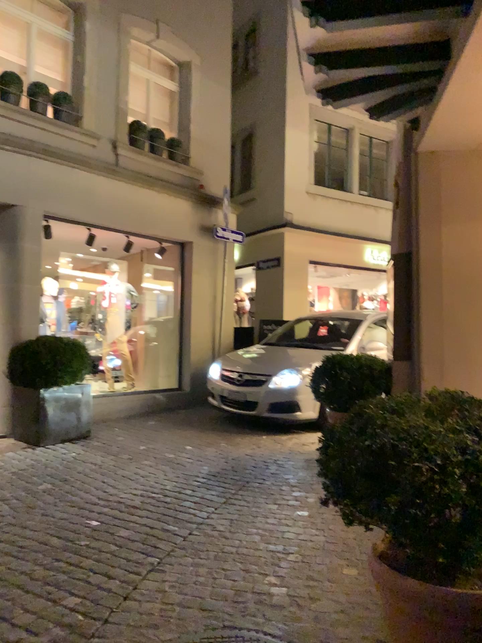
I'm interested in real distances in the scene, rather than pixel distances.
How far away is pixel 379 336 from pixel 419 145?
5.59ft

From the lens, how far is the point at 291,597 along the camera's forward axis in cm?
250

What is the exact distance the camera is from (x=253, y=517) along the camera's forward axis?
352cm

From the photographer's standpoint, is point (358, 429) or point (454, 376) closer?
point (358, 429)

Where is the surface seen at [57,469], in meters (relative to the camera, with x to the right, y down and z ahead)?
(-1.57, 1.34, 4.58)

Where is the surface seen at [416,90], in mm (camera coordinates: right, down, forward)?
(1209, -1532, 3641)

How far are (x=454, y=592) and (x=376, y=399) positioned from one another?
2.15 ft

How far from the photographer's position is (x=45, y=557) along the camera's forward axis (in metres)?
2.90

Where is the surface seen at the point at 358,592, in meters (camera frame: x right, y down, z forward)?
(0.57, 1.32, 2.54)

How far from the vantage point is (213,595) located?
253 centimetres

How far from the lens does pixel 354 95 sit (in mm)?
3889

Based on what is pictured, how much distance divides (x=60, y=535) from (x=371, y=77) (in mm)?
3521

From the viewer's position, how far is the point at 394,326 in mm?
4707

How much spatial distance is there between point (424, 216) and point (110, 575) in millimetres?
3745

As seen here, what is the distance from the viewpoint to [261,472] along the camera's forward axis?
4539 mm

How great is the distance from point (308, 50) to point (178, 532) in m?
3.11

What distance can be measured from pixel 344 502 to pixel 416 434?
41 centimetres

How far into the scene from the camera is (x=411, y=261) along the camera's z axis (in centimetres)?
467

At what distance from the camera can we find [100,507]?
145 inches
